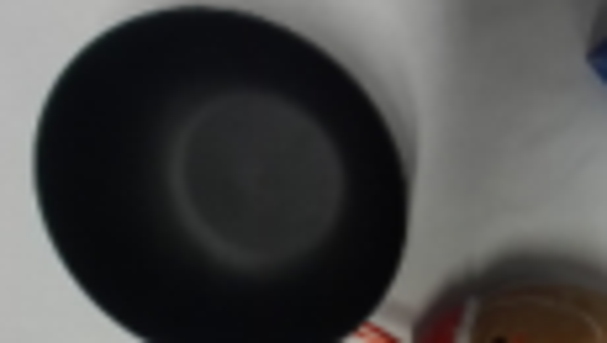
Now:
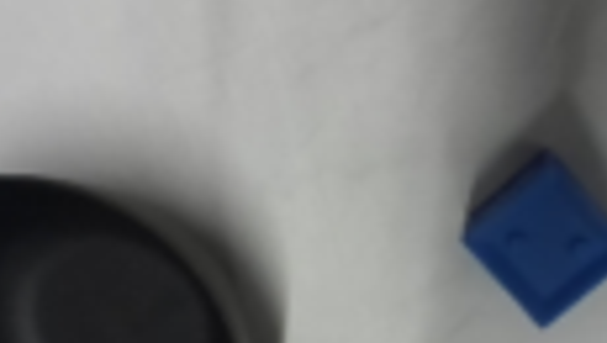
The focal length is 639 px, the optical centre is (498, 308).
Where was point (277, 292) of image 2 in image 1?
[408, 139]
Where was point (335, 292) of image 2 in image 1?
[462, 137]
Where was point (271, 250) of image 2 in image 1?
[404, 97]
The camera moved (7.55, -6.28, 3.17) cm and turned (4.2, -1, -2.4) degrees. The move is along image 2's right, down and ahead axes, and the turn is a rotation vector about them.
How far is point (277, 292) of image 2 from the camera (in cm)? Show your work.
In image 1: (408, 139)
Lens distortion: small
Corrected for the turn = (408, 139) rotated by (-4.2, 1, 2.4) degrees = (427, 185)
Shift in x = 427 − 277 = 150 px
Pixels from centre = 427 − 498 = -71 px
Depth = (focal length × move right − pixels from centre × move ahead) / shift = (639 × 7.55 − (-71) × 3.17) / 150 = (4824.45 − (-225.07)) / 150 = 5049.52 / 150 = 33.7 cm
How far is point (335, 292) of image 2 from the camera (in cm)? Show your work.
In image 1: (462, 137)
Lens distortion: small
Corrected for the turn = (462, 137) rotated by (-4.2, 1, 2.4) degrees = (480, 185)
Shift in x = 480 − 335 = 145 px
Pixels from centre = 480 − 498 = -18 px
Depth = (focal length × move right − pixels from centre × move ahead) / shift = (639 × 7.55 − (-18) × 3.17) / 145 = (4824.45 − (-57.06)) / 145 = 4881.51 / 145 = 33.7 cm
